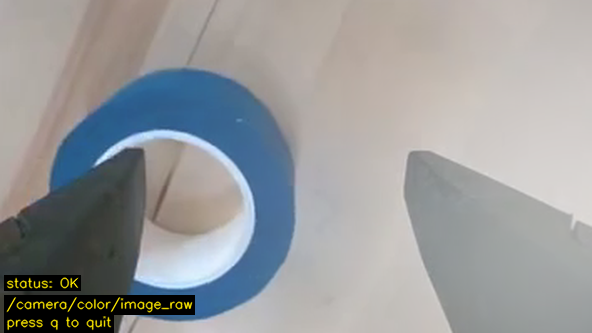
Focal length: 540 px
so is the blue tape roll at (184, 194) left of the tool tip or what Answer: yes
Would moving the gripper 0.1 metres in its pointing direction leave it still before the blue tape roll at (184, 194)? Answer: no
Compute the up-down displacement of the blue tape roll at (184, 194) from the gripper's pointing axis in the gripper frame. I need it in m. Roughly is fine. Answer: 0.03 metres down
